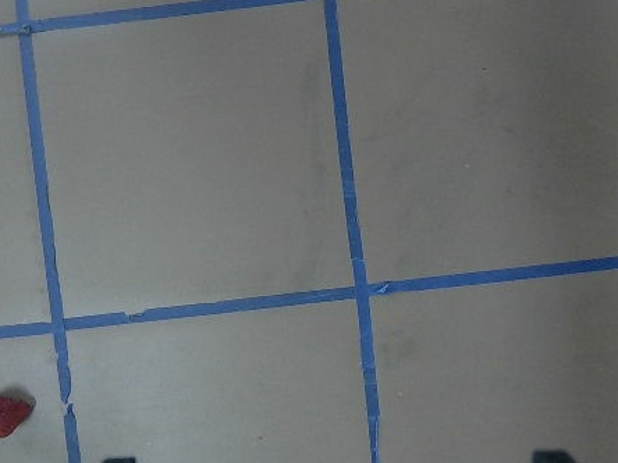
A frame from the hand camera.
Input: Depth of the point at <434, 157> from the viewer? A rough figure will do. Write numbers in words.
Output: fifty-one centimetres
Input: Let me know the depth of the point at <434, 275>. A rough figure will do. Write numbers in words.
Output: fifty-two centimetres
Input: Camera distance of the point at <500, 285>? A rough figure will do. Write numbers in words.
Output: fifty-two centimetres
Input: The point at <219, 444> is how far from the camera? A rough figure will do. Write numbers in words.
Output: fifty-two centimetres
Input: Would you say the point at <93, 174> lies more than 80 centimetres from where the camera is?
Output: nope
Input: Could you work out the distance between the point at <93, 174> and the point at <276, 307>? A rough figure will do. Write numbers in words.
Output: eighteen centimetres
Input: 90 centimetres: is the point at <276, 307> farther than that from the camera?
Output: nope
